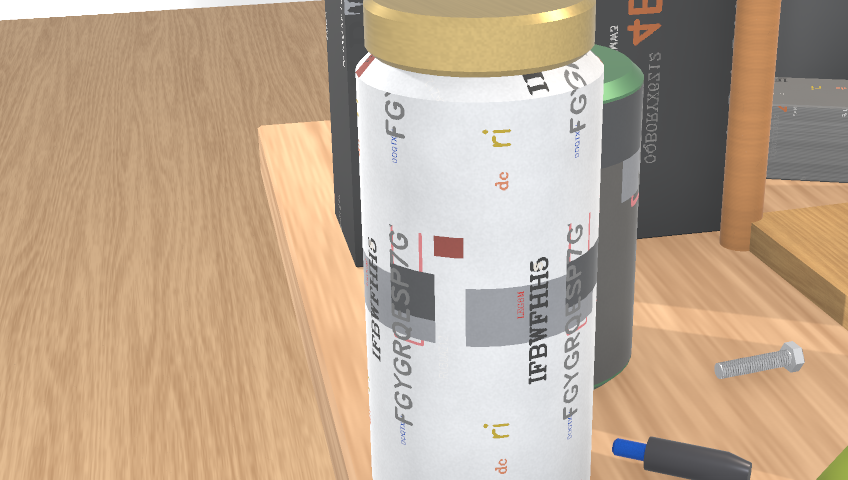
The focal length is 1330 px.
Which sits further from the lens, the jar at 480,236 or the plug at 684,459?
the plug
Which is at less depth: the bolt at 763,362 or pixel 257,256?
the bolt at 763,362
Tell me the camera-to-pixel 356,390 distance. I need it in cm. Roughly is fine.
approximately 46 cm
